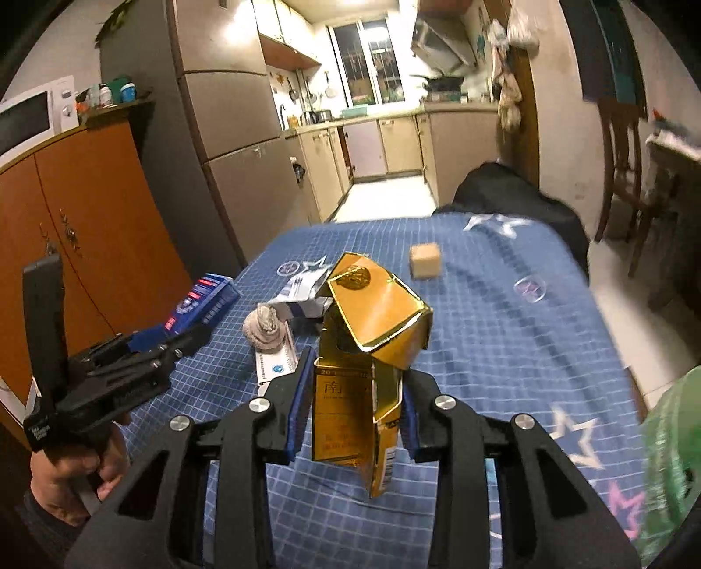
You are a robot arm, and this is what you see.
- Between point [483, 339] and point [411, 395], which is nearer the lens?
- Point [411, 395].
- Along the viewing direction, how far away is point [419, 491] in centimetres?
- About 15.3 cm from the camera.
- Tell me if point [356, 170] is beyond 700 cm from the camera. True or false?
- false
